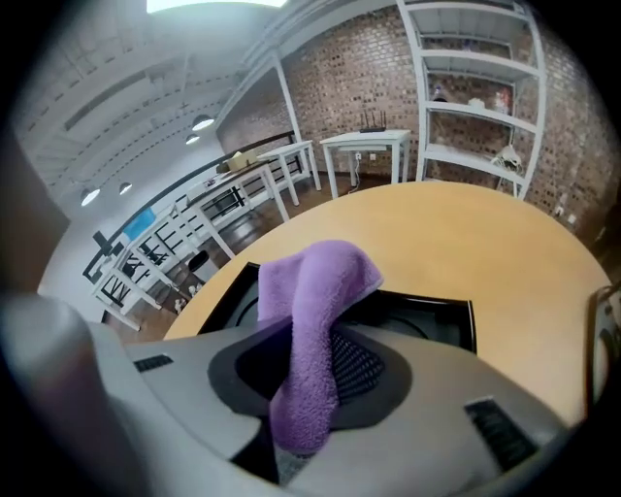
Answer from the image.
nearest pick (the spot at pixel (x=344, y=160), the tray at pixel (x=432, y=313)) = The tray at pixel (x=432, y=313).
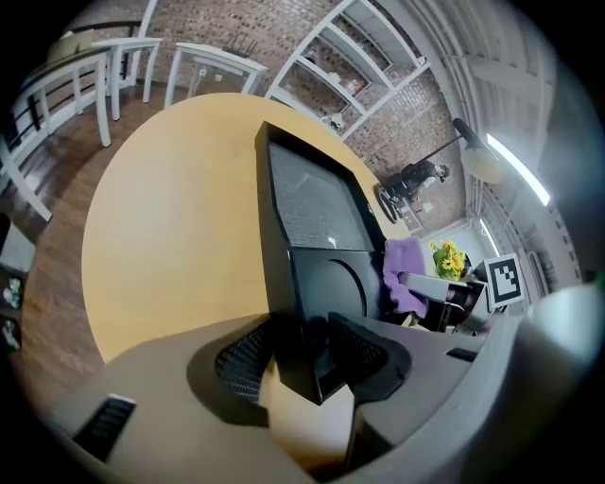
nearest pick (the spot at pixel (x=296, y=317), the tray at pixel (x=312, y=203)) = The spot at pixel (x=296, y=317).
